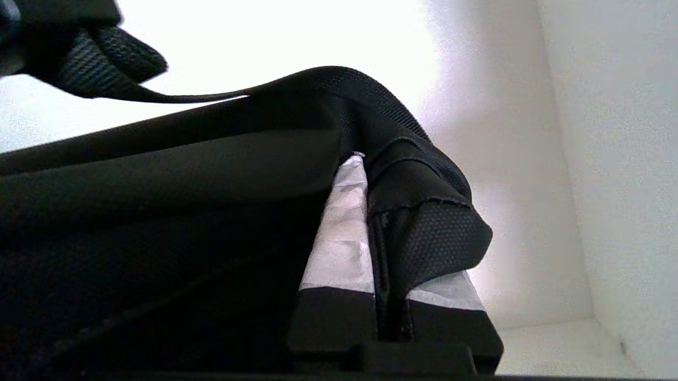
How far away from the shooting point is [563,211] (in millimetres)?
413

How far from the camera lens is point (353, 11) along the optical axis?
0.39 meters

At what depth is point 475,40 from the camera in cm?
38.4

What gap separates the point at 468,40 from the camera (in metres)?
0.39

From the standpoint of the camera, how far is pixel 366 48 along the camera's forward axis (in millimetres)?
400

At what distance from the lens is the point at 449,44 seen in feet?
1.28

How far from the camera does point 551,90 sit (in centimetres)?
38.8

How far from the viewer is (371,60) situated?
1.320 ft

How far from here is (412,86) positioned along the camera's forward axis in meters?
0.41
